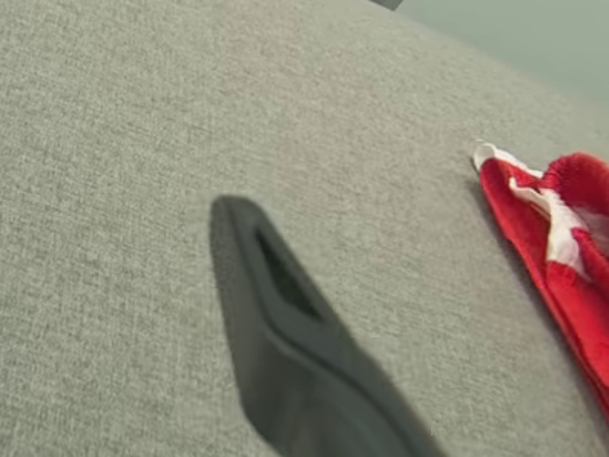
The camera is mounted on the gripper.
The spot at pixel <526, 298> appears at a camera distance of 31 centimetres.
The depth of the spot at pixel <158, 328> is 20 centimetres.
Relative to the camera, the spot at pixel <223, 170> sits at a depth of 26 centimetres.
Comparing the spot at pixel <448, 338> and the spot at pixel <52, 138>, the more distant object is the spot at pixel <448, 338>.
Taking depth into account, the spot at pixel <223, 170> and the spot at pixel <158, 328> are 7 centimetres apart.
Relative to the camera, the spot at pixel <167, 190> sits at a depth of 23 centimetres.
